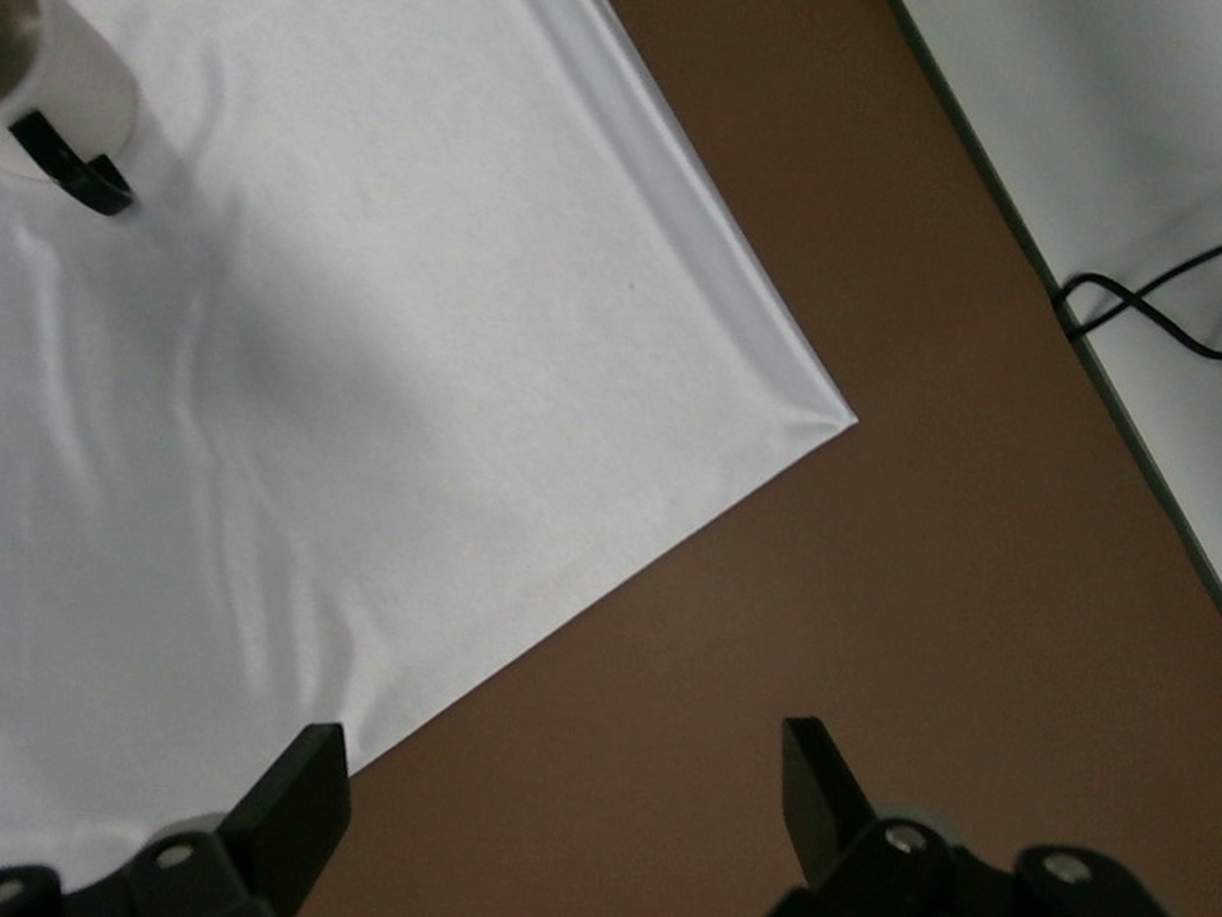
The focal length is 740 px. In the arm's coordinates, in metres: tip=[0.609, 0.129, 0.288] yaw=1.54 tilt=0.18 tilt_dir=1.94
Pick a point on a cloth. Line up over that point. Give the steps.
Cloth: pixel (802, 402)
Going straight down, the gripper lands at: (516, 538)
Gap right in the image ≈ 0.184 m
Gap up in the image ≈ 0.082 m
Image right, in the arm's axes = (cos(yaw), sin(yaw)) = (cos(1.54), sin(1.54)) = (0.031, 1.000)
Image up, in the arm's axes = (-sin(yaw), cos(yaw)) = (-1.000, 0.031)
Move = gap right · image right + gap up · image up = 0.184 · (0.031, 1.000) + 0.082 · (-1.000, 0.031) = (-0.076, 0.187) m
Target = tip + move = (0.609, 0.129) + (-0.076, 0.187) = (0.533, 0.316) m
Length of the move = √((-0.076)² + 0.187²) = 0.202 m
Lined up before moving (within 0.02 m)? 0.202 ≥ 0.02, so no
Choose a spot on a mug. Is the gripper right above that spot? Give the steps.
Mug: pixel (67, 77)
Going straight down, the gripper lands at: (516, 538)
Gap right in the image ≈ -0.202 m
Gap up in the image ≈ 0.231 m
Image right, in the arm's axes = (cos(yaw), sin(yaw)) = (cos(1.54), sin(1.54)) = (0.031, 1.000)
Image up, in the arm's axes = (-sin(yaw), cos(yaw)) = (-1.000, 0.031)
Move = gap right · image right + gap up · image up = -0.202 · (0.031, 1.000) + 0.231 · (-1.000, 0.031) = (-0.237, -0.195) m
Target = tip + move = (0.609, 0.129) + (-0.237, -0.195) = (0.372, -0.066) m
Length of the move = √((-0.237)² + (-0.195)²) = 0.307 m
Lined up (within 0.02 m)? 0.307 ≥ 0.02, so no
